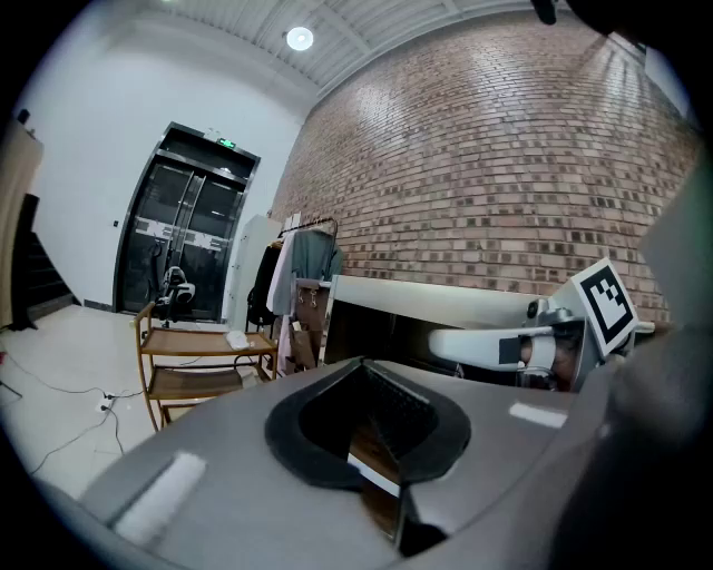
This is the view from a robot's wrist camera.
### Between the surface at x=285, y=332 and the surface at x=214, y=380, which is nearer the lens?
surface at x=214, y=380

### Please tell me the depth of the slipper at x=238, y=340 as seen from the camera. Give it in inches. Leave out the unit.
30.2

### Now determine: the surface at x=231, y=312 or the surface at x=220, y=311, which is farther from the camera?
surface at x=220, y=311

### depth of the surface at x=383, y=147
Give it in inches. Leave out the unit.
48.4

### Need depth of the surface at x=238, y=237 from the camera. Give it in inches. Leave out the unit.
106.4

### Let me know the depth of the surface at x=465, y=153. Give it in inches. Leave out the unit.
30.5

